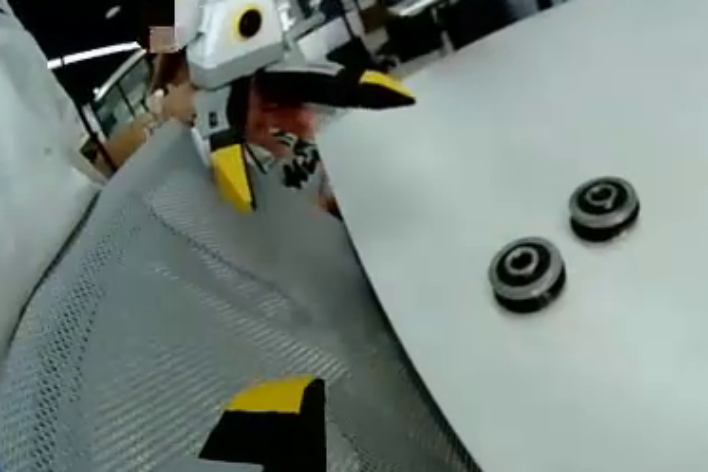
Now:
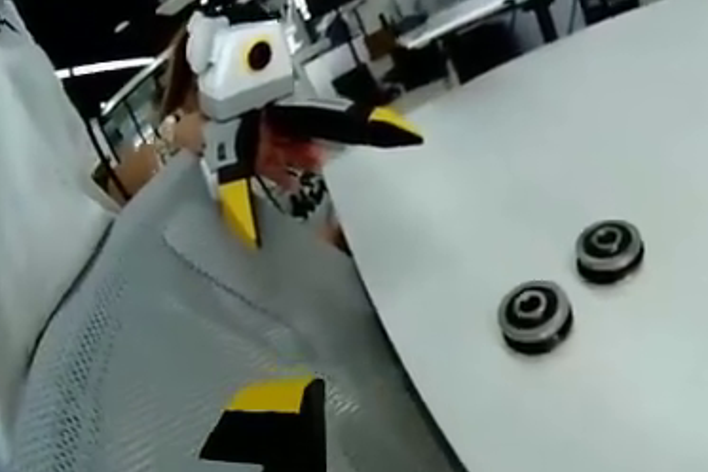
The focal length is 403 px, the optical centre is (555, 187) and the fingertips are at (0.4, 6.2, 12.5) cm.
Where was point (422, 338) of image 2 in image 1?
[414, 302]
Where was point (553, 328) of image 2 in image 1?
[545, 285]
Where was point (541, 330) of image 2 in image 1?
[533, 288]
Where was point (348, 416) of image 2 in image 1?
[340, 383]
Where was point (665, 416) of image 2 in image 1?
[661, 379]
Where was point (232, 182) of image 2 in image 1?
[224, 148]
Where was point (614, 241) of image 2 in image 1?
[608, 198]
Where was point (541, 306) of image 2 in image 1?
[533, 262]
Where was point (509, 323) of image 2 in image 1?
[500, 280]
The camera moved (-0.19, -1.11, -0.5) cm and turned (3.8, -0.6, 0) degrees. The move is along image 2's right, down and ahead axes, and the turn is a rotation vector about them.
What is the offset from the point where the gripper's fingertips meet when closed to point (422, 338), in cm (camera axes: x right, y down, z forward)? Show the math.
Same point in image 1: (414, 302)
Lens distortion: too large to triangulate
Estimated depth ~ 24.0 cm
Right of the camera ~ -8.7 cm
Down from the camera ~ 9.9 cm
From the fingertips = (right, down, depth) - fingertips = (-8.7, 9.9, 24.0) - (0.4, 6.2, 12.5) = (-9.1, 3.7, 11.5) cm
Would closing now pinch that exact spot? no
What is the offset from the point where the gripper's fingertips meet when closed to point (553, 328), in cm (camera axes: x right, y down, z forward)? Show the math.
Same point in image 1: (545, 285)
Lens distortion: too large to triangulate
Estimated depth ~ 20.6 cm
Right of the camera ~ -0.1 cm
Down from the camera ~ 7.5 cm
From the fingertips = (right, down, depth) - fingertips = (-0.1, 7.5, 20.6) - (0.4, 6.2, 12.5) = (-0.5, 1.3, 8.1) cm
Would closing now pinch that exact spot? no
